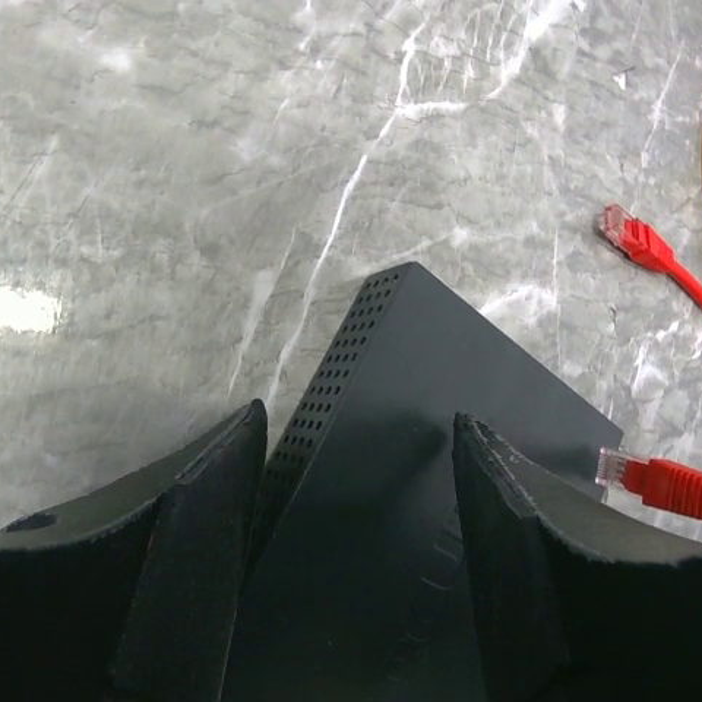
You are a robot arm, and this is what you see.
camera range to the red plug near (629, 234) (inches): 9.1
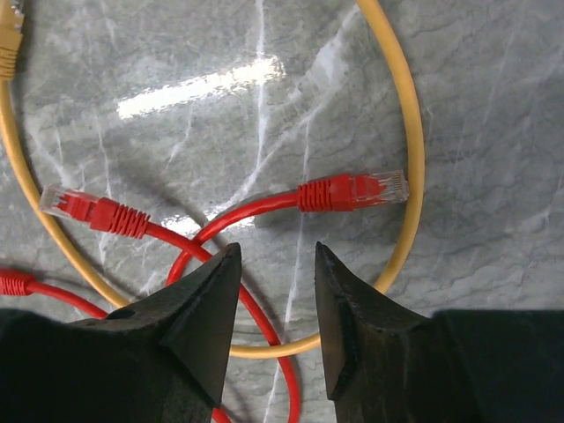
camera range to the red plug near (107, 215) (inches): 5.9
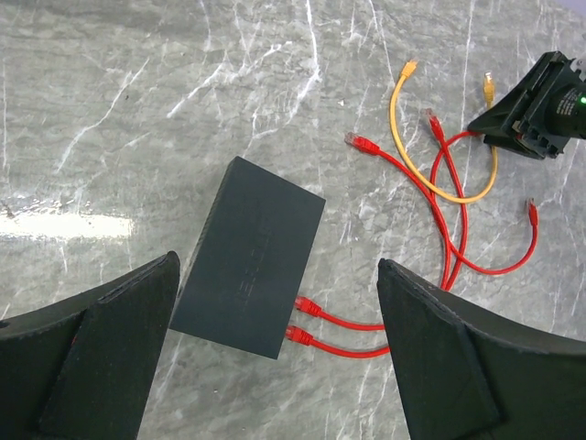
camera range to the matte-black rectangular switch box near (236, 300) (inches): 12.1
